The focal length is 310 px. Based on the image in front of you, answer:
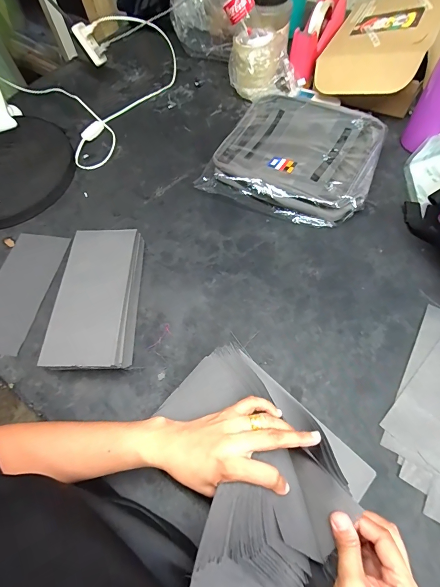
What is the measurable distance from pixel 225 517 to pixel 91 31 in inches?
37.49

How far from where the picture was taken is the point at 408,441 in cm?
37.9

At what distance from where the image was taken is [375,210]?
1.819ft

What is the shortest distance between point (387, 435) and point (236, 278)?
11.78 inches

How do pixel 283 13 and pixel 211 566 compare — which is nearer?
pixel 211 566

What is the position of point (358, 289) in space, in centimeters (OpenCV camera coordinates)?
(21.3, -0.6, 48.6)

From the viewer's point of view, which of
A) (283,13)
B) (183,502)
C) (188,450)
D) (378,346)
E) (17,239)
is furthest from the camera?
(283,13)

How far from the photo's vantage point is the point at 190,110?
29.01 inches

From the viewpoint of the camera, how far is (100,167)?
2.154 ft

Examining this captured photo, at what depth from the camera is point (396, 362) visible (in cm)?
42.9

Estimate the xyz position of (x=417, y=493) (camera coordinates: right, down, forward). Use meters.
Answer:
(0.225, 0.228, 0.351)

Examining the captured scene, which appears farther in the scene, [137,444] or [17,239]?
[17,239]

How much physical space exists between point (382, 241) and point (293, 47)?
0.467 m

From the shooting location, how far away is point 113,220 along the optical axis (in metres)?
0.589

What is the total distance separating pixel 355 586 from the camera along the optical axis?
25.1 centimetres

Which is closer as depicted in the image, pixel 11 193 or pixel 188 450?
pixel 188 450

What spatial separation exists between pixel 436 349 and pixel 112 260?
0.475m

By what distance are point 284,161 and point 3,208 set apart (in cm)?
52.8

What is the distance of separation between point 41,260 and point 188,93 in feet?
1.737

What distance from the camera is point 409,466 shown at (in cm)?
36.4

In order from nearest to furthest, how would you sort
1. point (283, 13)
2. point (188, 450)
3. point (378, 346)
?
1. point (188, 450)
2. point (378, 346)
3. point (283, 13)

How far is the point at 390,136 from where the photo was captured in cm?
65.7

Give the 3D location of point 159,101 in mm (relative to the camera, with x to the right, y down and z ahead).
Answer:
(-141, -447, 752)
